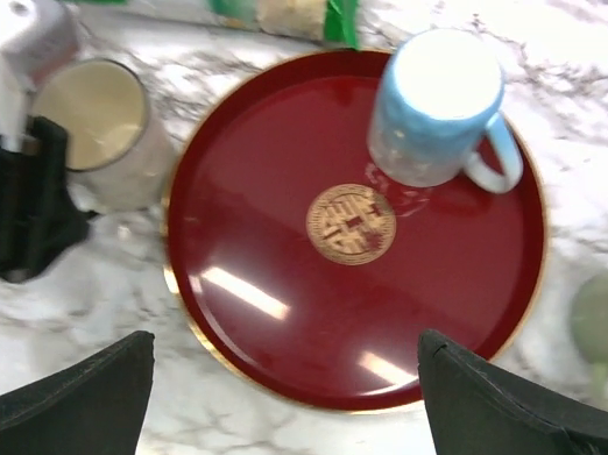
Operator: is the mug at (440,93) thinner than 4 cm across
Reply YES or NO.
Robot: NO
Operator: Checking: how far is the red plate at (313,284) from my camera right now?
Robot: 36.9 cm
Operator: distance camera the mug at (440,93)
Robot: 30.4 cm
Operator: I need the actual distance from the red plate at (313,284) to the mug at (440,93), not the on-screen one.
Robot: 16.6 cm
